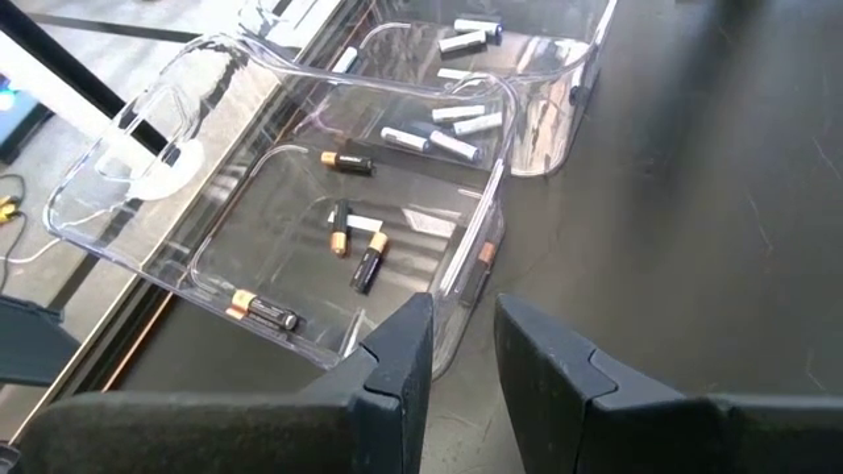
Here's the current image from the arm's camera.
Advance the TCP 20 in along its approach direction: would it remain short of the copper-topped black battery at <340, 206>? Yes or no? no
how much to nudge the hand left or right for the copper-topped black battery at <340, 206> From here, 3.0 in to the left.
If the end effector should aim straight at the white battery at <488, 123>, what in-plane move is needed? 1.5 in to the right and 1.1 in up, roughly.
Could you work out how far sideways the hand needs to shift to line up with the black-and-copper battery at <373, 256>? Something like 1.9 in to the left.
Tell me whether the jaws would still fall short of the white battery at <488, 123> once pushed 20 in along their axis. Yes or no? no
Distance of the black-and-copper battery at <373, 256> from the lens? 11.9 in.
